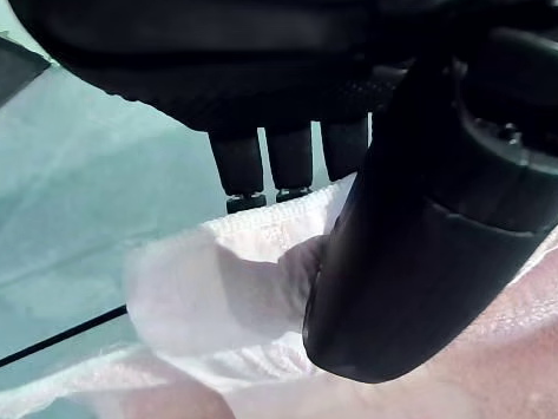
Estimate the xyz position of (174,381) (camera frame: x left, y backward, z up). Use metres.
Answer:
(0.068, -0.237, -0.113)

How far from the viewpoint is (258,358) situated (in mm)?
155

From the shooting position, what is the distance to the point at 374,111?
0.08 metres

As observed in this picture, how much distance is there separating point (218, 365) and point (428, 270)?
136 millimetres

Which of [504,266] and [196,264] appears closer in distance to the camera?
[504,266]

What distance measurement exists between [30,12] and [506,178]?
6.7cm

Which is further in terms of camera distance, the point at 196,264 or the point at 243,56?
the point at 196,264

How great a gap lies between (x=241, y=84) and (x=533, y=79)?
4.7 cm

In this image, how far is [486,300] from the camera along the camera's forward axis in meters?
0.06

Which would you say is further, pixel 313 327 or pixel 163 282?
pixel 163 282

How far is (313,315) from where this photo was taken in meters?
0.09

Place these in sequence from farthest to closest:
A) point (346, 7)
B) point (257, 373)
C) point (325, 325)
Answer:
1. point (257, 373)
2. point (325, 325)
3. point (346, 7)

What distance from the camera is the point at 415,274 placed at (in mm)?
59

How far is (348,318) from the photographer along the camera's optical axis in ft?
0.24

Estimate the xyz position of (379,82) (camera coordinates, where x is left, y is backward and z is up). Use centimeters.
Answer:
(-1.8, -6.4, 2.3)

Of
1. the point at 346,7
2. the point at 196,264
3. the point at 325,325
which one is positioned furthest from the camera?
the point at 196,264

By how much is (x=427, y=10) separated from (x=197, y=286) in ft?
0.39

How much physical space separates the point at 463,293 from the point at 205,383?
0.18 m

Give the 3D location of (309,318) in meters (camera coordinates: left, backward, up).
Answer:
(-0.008, -0.092, -0.029)

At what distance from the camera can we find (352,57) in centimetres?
5.9

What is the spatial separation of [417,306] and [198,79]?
0.190 feet

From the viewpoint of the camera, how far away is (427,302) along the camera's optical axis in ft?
0.21

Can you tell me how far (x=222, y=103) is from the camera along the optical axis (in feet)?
0.25
